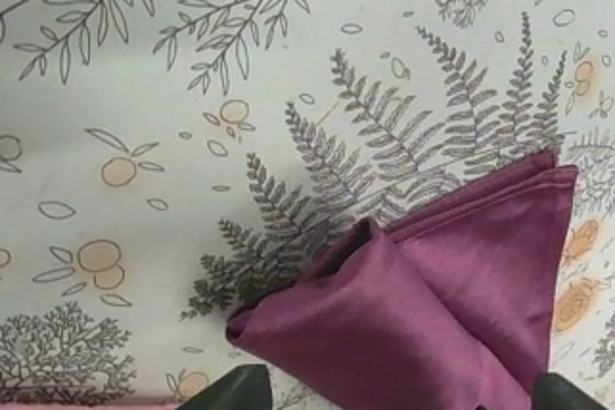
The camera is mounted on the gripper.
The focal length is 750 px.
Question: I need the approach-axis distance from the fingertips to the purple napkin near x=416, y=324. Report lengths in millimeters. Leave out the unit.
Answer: 74

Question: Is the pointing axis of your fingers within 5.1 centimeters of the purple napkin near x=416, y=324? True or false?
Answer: False.

